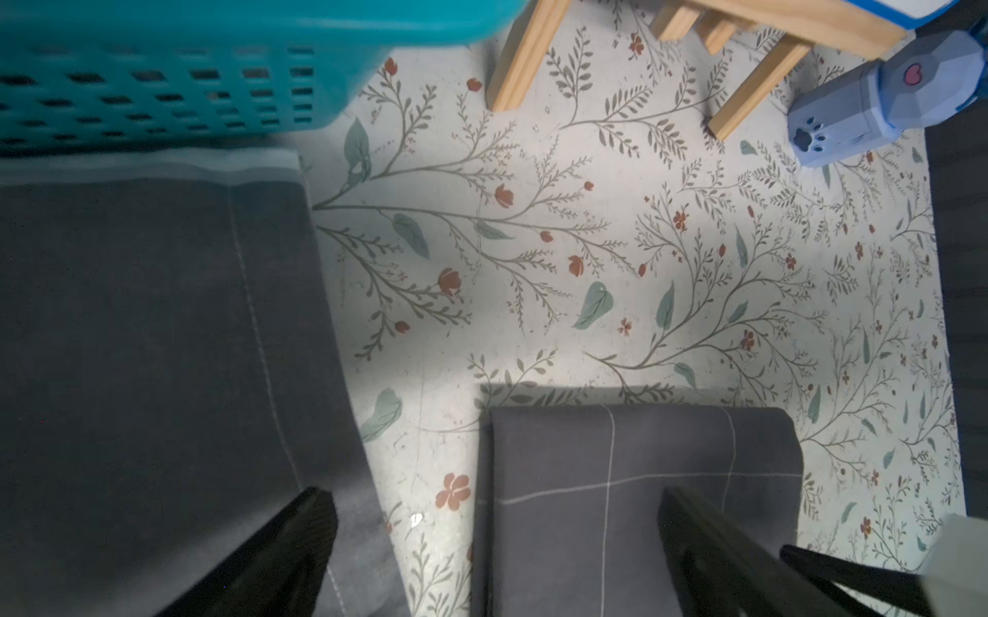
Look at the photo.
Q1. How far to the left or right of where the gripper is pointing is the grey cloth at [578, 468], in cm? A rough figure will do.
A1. right 4

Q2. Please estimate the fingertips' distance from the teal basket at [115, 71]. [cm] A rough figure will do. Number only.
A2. 12

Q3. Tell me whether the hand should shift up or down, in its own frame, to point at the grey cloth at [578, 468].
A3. down

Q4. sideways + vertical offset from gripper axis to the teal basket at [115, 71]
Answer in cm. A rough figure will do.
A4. left 8; up 10

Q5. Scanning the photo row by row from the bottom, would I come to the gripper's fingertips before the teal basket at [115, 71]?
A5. yes

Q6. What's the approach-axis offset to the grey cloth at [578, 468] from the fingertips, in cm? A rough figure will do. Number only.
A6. 6

